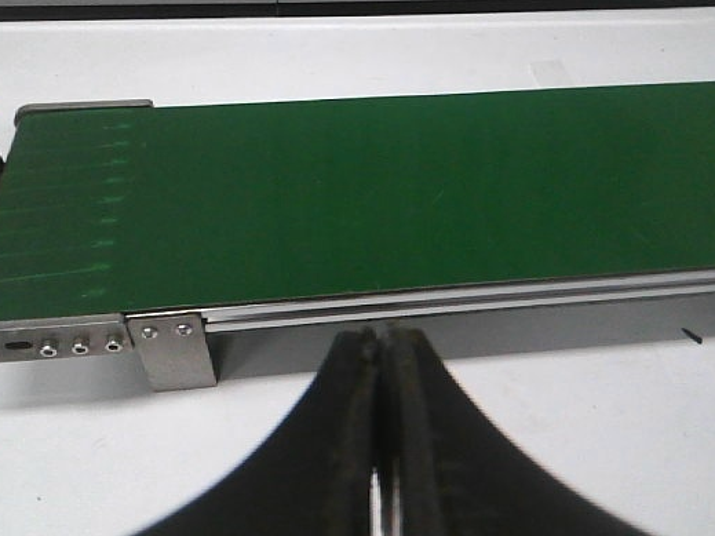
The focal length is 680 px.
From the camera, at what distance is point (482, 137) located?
0.405 m

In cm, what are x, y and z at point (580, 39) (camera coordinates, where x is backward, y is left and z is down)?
(-59.4, -20.0, -20.5)

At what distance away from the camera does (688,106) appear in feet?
1.410

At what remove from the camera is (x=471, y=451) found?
0.075 m

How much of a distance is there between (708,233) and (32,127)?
38.4 cm

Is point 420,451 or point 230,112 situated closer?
point 420,451

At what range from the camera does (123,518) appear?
1.112 ft

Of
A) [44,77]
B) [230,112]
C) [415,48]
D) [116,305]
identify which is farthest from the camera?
[415,48]

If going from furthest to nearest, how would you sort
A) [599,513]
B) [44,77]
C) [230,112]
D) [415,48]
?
[415,48] > [44,77] > [230,112] > [599,513]

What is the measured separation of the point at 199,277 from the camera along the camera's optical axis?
33.7 cm

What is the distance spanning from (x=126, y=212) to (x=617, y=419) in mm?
286

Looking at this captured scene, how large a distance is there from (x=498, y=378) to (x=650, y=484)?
9.2 centimetres

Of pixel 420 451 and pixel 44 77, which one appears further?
pixel 44 77

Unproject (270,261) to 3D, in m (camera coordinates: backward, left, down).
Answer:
(-0.344, 0.044, -0.004)

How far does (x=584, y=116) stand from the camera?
42.1cm

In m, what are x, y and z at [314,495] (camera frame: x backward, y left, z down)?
(-0.066, 0.004, 0.021)

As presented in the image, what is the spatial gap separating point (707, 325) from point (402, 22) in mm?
361

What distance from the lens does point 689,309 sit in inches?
16.52

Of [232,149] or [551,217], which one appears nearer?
[551,217]

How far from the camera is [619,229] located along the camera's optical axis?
1.191ft

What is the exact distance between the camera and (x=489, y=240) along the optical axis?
355 mm

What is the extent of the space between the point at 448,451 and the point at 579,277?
287mm

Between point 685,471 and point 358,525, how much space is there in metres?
0.354
